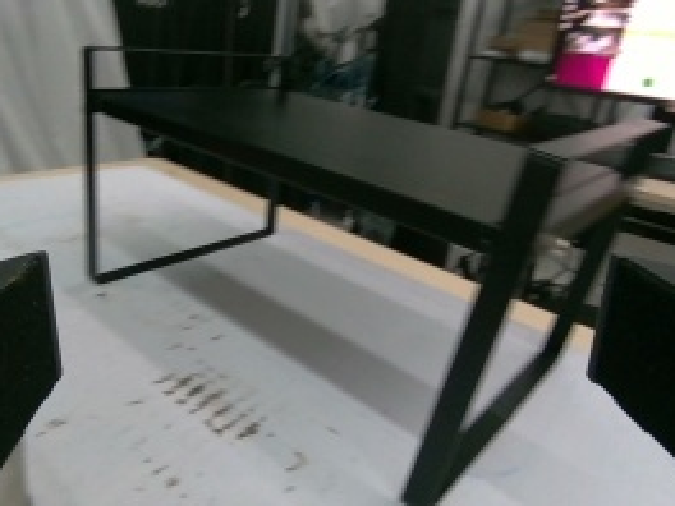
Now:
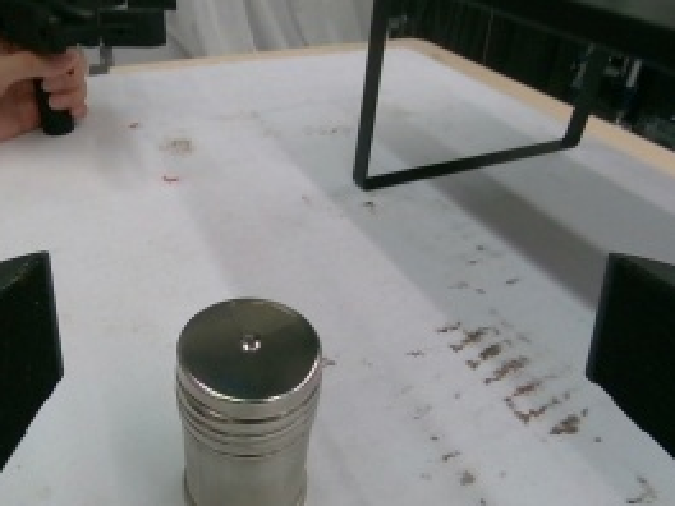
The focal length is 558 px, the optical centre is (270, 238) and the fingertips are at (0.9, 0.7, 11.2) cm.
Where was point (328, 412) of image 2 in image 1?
[57, 460]
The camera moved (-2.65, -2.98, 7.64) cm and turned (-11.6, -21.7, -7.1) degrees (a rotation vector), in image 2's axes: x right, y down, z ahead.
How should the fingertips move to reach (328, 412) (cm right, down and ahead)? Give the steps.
In image 1: (57, 460)
Lens distortion: small
With the camera's turn undone = (57, 460) rotated by (11.6, 21.7, 7.1) degrees = (267, 314)
Disparity in y = 314 - 412 = -98 px
Pixels from centre = 314 - 238 = 76 px
Depth = (focal length · move down - pixels from centre · move ahead) / disparity = (558 · (-2.98) - 76 · 7.64) / (-98) = (-1662.84 - 580.64) / (-98) = -2243.48 / (-98) = 22.9 cm
Right of the camera = (x - centre x) · depth / focal length = (328 - 270) · 22.9 / 558 = 2.4 cm
Down from the camera = (y - centre y) · depth / focal length = (412 - 238) · 22.9 / 558 = 7.1 cm
From the fingertips = (right, down, depth) - fingertips = (2.4, 7.1, 22.9) - (0.9, 0.7, 11.2) = (1.5, 6.4, 11.7) cm
Would the fingertips close on that exact spot? no
